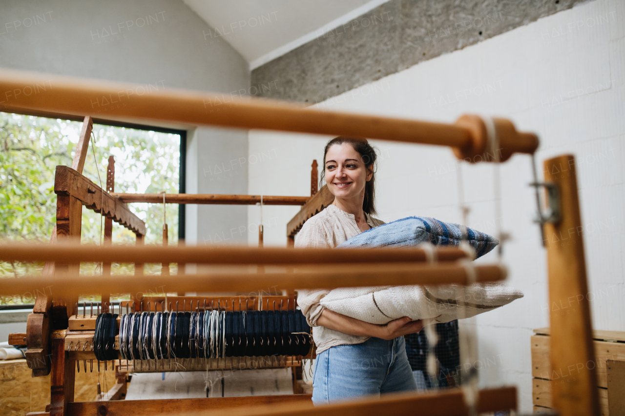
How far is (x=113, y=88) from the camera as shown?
1.32ft

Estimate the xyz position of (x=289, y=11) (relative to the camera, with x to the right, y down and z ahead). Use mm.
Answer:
(-211, -1789, 3945)

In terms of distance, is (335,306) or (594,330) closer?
(335,306)

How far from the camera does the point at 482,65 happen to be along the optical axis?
274 cm

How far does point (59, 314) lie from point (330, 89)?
294cm

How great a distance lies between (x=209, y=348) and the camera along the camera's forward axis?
1.70 metres

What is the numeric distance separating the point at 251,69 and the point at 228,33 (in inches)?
17.5

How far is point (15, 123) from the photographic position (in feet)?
11.7

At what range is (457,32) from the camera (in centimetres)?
290

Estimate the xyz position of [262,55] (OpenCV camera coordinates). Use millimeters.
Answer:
(-530, -1629, 4641)

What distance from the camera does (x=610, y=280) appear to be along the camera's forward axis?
2111 millimetres

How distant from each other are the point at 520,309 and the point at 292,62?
3.05 meters

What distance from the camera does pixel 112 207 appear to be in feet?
6.72

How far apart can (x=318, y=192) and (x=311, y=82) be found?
2.43 meters

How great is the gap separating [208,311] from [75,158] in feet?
2.80

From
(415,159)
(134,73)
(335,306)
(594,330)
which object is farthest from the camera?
(134,73)

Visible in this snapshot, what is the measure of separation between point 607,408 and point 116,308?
3.43 meters

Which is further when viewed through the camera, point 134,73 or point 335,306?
point 134,73

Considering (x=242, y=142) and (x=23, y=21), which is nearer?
(x=23, y=21)

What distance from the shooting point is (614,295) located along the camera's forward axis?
2094 millimetres

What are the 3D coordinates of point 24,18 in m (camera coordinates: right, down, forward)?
(-2.36, -1.56, 3.56)

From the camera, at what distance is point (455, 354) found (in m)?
2.40

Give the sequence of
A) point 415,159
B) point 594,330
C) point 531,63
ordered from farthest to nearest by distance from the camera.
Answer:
point 415,159, point 531,63, point 594,330
